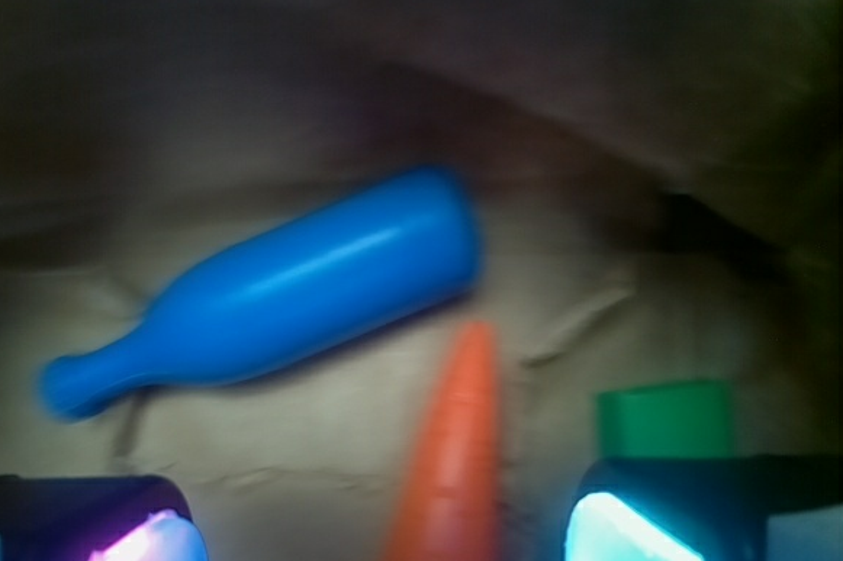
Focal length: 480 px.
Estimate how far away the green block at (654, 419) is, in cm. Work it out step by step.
True size ≈ 3.3 cm
Edges: (597, 419), (732, 419)
Apparent size = 732 - 597 = 135 px
Distance = focal length × true size / apparent size = 480 × 3.3 / 135 = 11.7 cm
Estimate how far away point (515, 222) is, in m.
0.132
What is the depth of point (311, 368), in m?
0.131
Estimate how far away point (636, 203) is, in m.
0.129
